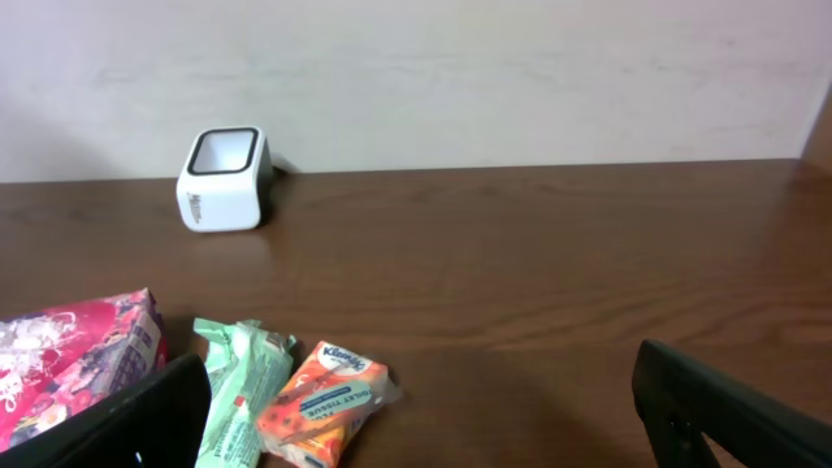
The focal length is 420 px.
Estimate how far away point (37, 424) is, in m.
0.212
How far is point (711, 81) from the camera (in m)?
0.546
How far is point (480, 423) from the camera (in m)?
0.263
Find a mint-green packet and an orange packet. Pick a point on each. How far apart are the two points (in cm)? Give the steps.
Mint-green packet: pixel (250, 359), depth ≈ 26.8 cm
Orange packet: pixel (339, 388), depth ≈ 24.9 cm
Difference in the image plane ≈ 6.2 cm
Depth difference = 26.8 − 24.9 = 1.9 cm
Straight-line distance = √(difference in the image plane² + depth difference²) = √(6.2² + 1.9²) = 6.5 cm
